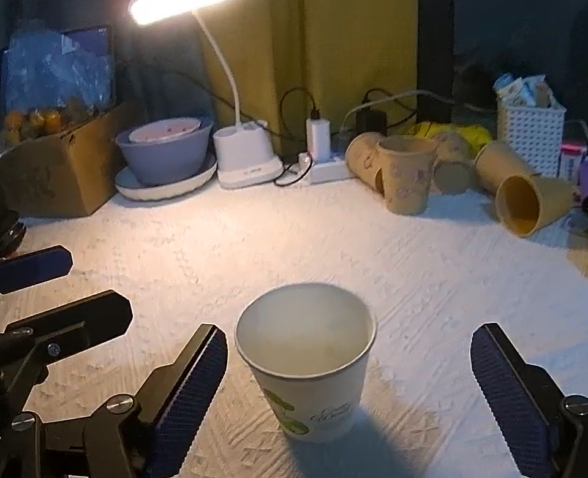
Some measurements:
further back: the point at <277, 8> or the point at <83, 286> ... the point at <277, 8>
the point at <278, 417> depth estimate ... 8.0 inches
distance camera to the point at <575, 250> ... 12.8 inches
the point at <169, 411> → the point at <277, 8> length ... 23.1 inches
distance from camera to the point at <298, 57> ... 22.3 inches
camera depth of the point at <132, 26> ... 22.5 inches
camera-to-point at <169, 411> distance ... 3.1 inches
